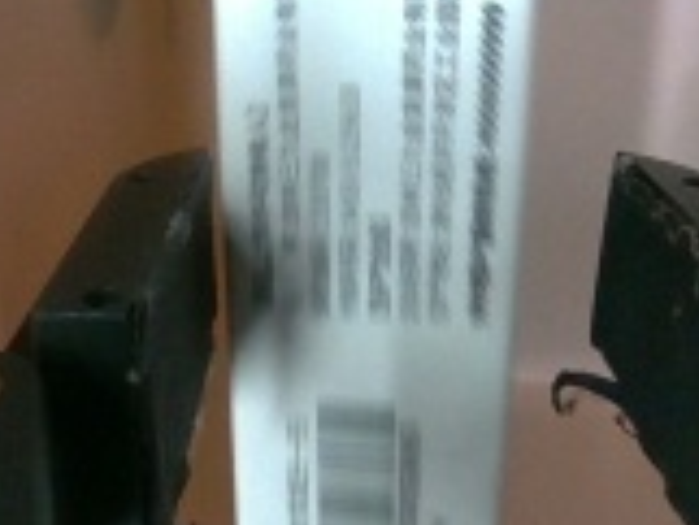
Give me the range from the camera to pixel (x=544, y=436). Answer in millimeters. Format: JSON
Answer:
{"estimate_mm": 210}
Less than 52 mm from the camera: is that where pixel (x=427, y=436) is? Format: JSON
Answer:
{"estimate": false}
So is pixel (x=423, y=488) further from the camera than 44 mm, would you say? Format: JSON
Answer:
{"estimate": true}
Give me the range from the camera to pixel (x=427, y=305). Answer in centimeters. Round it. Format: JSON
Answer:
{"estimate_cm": 8}
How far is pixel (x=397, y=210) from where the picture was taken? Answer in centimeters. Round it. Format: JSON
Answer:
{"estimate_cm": 8}
